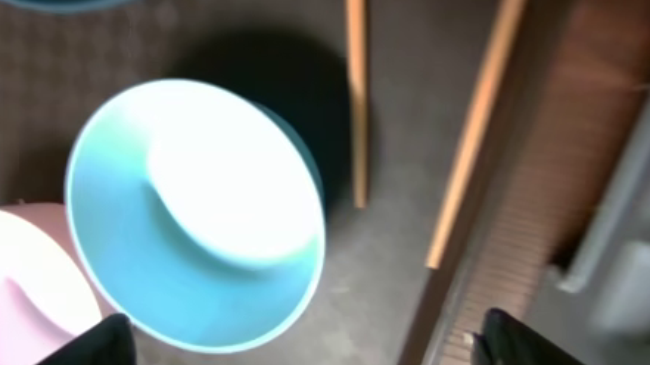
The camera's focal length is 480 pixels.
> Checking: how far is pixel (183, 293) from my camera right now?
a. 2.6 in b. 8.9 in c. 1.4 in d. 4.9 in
b
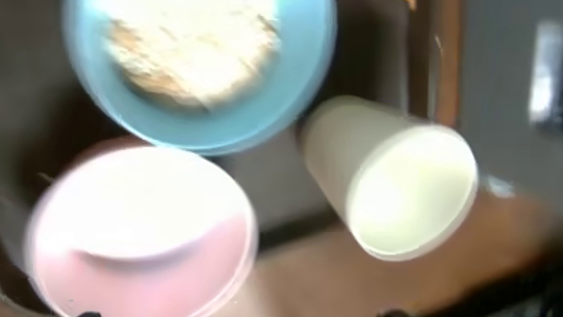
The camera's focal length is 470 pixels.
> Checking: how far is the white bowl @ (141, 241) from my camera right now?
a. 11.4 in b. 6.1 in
a
